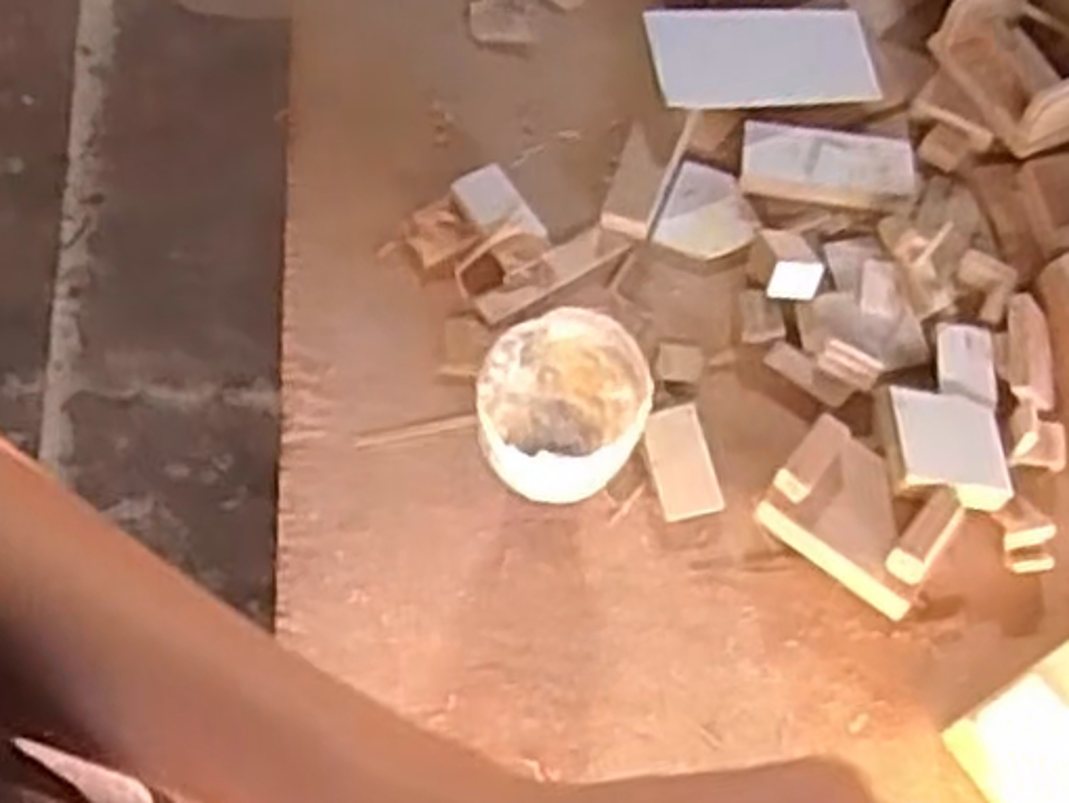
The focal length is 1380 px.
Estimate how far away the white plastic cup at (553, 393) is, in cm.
56.6
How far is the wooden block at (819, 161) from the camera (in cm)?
66.5
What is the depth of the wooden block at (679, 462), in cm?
59.9
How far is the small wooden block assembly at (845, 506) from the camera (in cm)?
57.8
